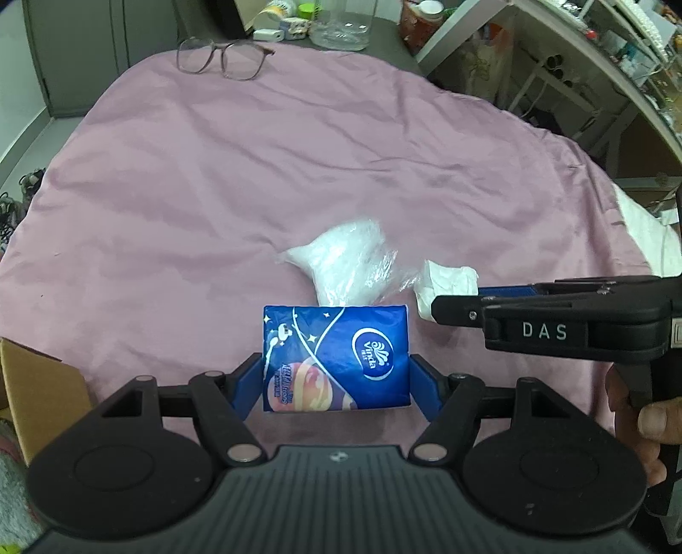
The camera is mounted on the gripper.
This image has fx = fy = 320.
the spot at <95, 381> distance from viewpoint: 163 mm.
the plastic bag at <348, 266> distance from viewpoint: 206 mm.
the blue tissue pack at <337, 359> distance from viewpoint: 137 mm.
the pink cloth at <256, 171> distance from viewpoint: 262 mm.
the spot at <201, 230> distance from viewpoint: 228 mm.
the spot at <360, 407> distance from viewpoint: 134 mm.
